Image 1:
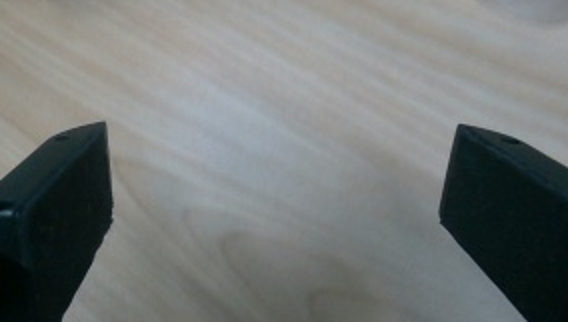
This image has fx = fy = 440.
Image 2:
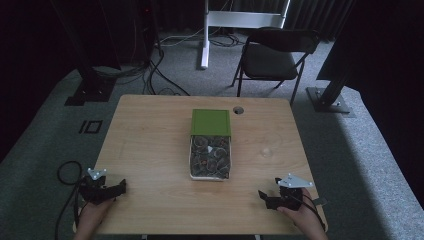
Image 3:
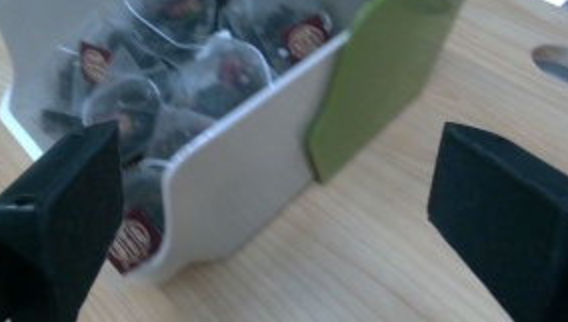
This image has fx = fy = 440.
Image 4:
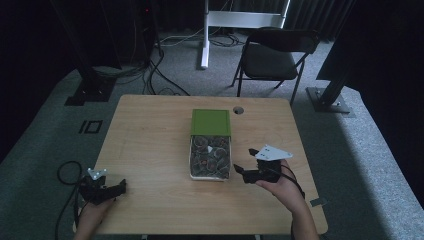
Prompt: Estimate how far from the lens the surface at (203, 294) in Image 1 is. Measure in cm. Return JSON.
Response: {"value_cm": 12.5}

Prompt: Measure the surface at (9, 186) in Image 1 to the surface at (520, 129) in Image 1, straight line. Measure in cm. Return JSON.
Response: {"value_cm": 15.7}

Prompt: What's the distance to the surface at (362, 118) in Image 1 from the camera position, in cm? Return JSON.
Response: {"value_cm": 15.7}

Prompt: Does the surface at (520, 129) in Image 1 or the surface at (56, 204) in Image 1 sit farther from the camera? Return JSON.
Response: {"value": "surface at (520, 129) in Image 1"}

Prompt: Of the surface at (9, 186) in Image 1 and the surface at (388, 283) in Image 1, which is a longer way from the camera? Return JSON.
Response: {"value": "surface at (388, 283) in Image 1"}

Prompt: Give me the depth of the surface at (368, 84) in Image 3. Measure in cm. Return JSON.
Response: {"value_cm": 22.1}

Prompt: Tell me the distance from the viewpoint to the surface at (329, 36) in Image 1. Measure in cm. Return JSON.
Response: {"value_cm": 17.4}

